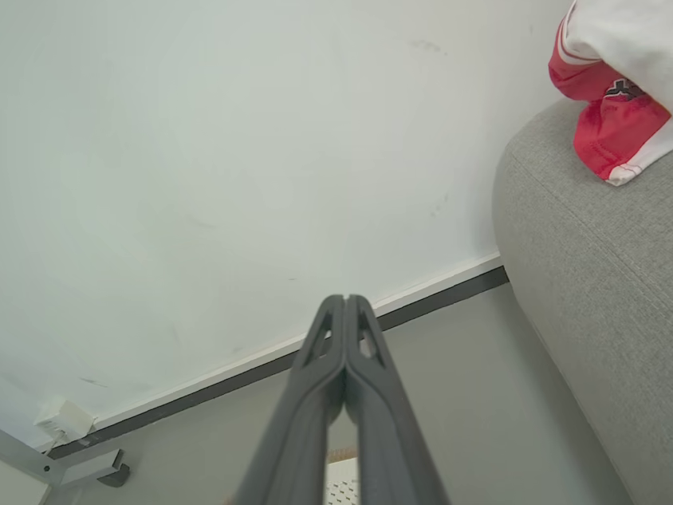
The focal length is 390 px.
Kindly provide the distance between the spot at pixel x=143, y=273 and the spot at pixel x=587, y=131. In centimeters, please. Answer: The distance is about 68.3 cm.
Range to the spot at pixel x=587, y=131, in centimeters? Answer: Close to 29.2 cm.
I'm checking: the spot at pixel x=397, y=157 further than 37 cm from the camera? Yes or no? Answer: Yes.
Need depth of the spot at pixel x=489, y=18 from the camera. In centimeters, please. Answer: Maybe 49.3 cm.
